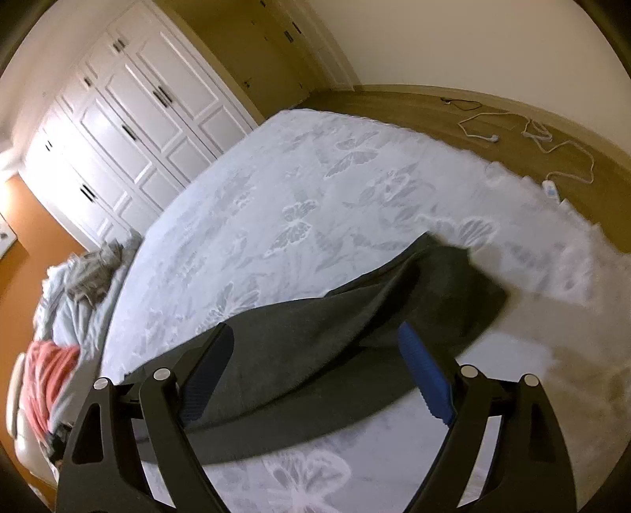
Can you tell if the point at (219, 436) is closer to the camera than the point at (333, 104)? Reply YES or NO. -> YES.
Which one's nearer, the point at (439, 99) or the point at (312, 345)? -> The point at (312, 345).
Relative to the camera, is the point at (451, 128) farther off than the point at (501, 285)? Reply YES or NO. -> YES.
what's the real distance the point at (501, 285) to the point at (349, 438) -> 176 mm.
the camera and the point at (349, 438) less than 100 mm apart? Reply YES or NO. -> NO.
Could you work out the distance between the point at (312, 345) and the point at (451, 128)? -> 1355 mm.
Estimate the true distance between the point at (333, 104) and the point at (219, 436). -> 2968 mm.
